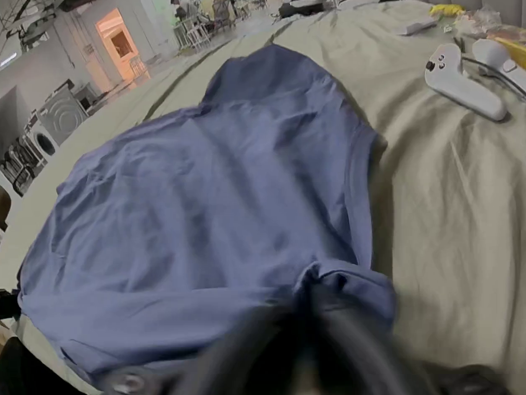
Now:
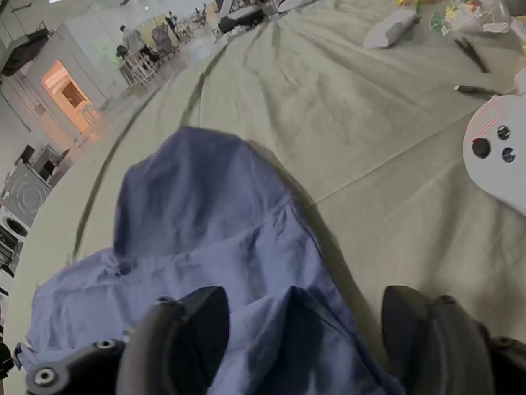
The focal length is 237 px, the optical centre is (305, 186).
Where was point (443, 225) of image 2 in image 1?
[403, 93]
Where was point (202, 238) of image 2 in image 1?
[272, 93]
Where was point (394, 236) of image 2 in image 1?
[378, 93]
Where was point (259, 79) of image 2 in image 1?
[317, 40]
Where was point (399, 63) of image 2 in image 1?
[408, 42]
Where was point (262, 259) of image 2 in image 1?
[308, 97]
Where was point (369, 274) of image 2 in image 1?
[362, 103]
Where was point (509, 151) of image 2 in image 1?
[442, 65]
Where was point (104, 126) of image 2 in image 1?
[148, 77]
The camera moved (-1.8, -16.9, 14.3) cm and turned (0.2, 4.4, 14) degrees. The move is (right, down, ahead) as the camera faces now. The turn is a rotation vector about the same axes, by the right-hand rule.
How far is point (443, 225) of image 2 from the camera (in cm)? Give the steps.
Match in image 1: (403, 93)
Lens distortion: too large to triangulate
Estimated depth ~ 13.9 cm
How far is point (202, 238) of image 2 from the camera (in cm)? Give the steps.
Match in image 1: (272, 93)
Lens distortion: too large to triangulate
Estimated depth ~ 19.7 cm
